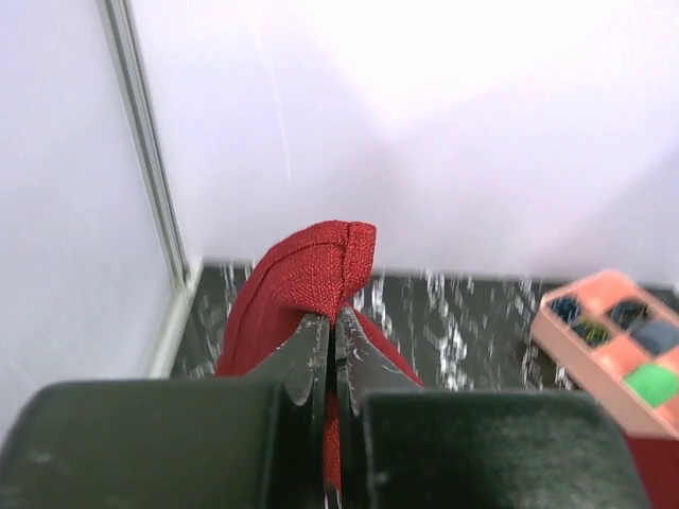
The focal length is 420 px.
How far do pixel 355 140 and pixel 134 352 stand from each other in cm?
53.0

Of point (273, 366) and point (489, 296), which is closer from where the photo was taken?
point (273, 366)

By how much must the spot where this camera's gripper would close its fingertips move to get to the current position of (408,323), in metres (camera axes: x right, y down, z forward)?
(0.138, 0.112, 0.678)

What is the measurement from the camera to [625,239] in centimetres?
87.9

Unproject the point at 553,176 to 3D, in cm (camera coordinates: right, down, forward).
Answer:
(39.3, -15.2, 76.0)

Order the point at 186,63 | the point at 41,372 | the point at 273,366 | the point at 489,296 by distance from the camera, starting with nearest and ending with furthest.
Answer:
the point at 273,366 → the point at 41,372 → the point at 186,63 → the point at 489,296

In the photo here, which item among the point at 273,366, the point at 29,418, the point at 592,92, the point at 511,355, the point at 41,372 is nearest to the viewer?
the point at 29,418

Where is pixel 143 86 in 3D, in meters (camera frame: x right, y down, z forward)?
(-0.298, -0.260, 0.618)

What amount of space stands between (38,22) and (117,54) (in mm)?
153

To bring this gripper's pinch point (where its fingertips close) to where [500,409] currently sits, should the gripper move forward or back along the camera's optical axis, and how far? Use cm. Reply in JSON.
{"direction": "back", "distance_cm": 11.5}

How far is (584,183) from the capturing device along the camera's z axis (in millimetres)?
773

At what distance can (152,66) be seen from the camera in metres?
0.608

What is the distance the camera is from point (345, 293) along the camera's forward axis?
13.7 cm

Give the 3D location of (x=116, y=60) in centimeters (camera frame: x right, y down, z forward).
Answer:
(-31.2, -27.4, 56.7)

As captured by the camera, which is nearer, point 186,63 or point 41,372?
point 41,372

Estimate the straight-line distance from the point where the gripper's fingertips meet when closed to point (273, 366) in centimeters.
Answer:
6.3

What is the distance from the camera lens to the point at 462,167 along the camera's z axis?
0.743m

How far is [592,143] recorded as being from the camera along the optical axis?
714 mm

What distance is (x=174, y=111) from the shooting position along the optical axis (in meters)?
0.658

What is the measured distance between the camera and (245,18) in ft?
1.854

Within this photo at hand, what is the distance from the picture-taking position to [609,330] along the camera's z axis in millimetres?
780

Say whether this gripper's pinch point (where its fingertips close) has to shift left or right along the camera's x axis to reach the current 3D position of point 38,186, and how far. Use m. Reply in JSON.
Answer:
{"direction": "left", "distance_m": 0.322}

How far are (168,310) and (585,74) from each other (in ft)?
2.720

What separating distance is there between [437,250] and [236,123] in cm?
48.1

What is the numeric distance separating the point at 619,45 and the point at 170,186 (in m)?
0.761

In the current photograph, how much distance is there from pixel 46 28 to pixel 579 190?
33.56 inches

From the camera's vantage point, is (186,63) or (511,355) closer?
(186,63)
